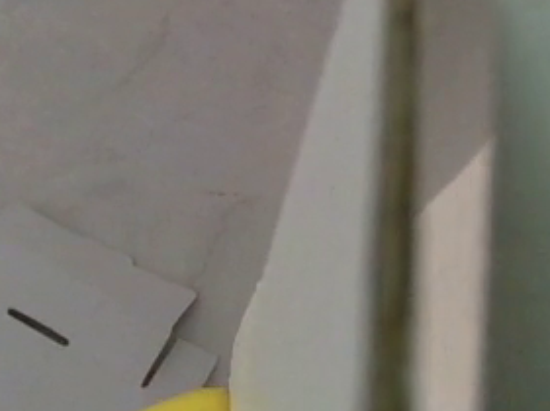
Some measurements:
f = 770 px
(1) Is the camera closer to point (69, 57) than to point (51, 271)?
A: Yes
B: No
Solution: B
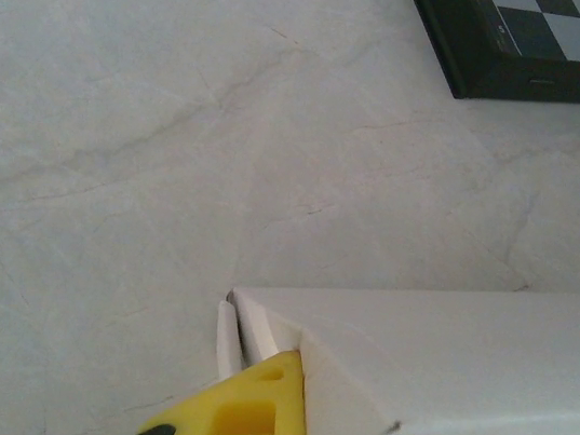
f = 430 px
(2) Is the camera closer to point (449, 220) than to point (52, 276)?
A: No
B: Yes
Solution: A
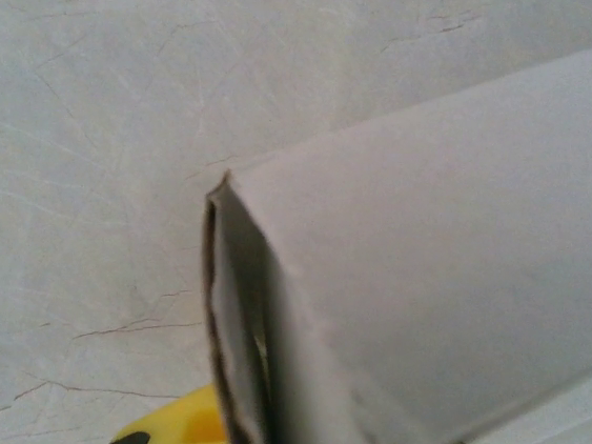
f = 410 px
(3) Is the camera closer to point (69, 219) than to point (473, 2)?
A: Yes
B: No
Solution: A
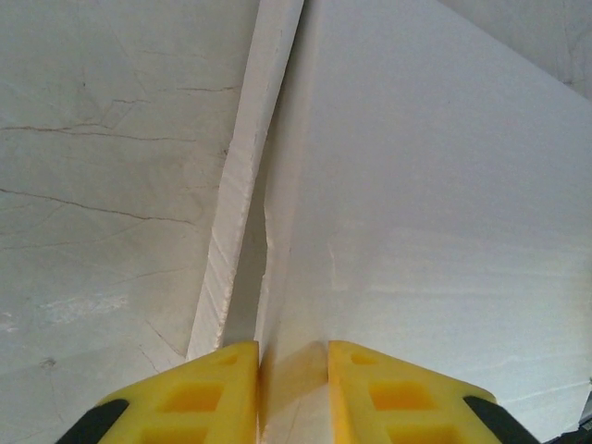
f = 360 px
(4) Is the camera closer to the box at (416, 230) than to point (522, 412)?
A: Yes
B: No
Solution: A
